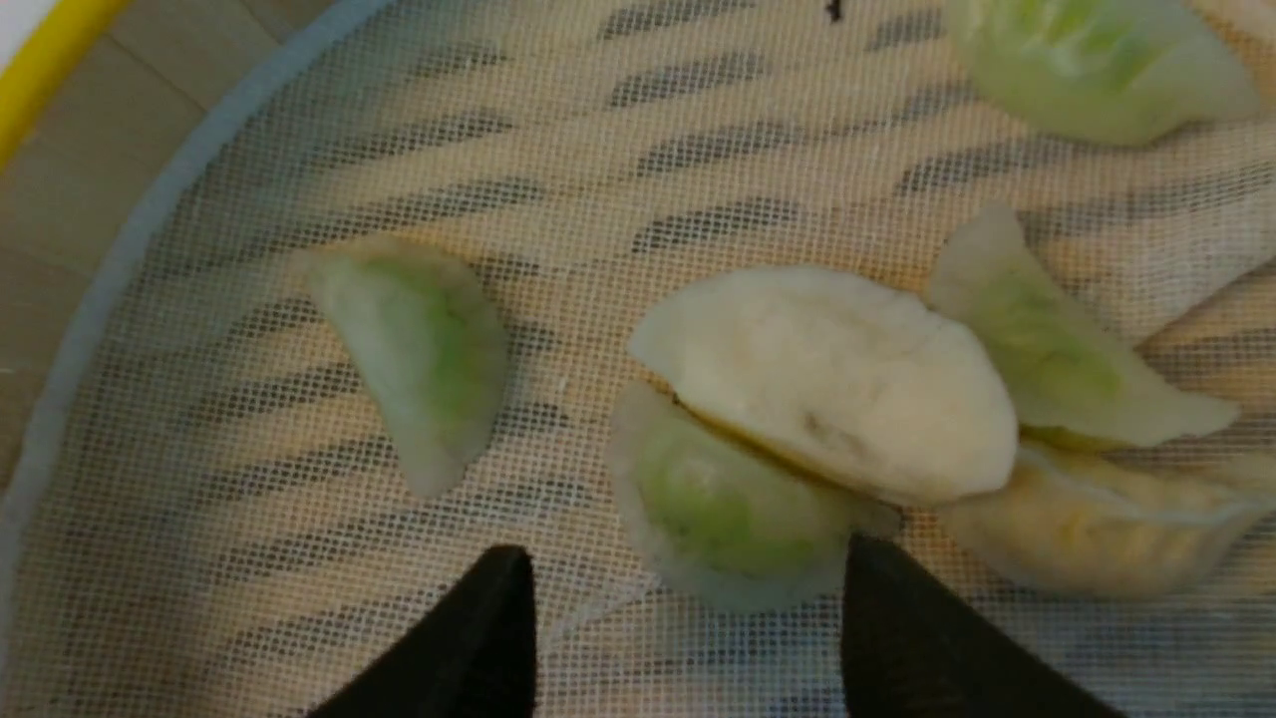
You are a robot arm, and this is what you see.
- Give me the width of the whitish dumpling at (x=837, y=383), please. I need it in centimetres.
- around 3.0 centimetres
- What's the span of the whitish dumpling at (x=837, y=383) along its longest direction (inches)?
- around 2.2 inches
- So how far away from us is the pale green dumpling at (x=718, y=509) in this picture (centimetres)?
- around 13.4 centimetres
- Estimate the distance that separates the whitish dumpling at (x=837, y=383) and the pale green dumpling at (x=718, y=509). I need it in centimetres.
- around 2.5 centimetres
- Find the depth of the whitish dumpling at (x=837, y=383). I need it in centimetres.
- around 13.0 centimetres
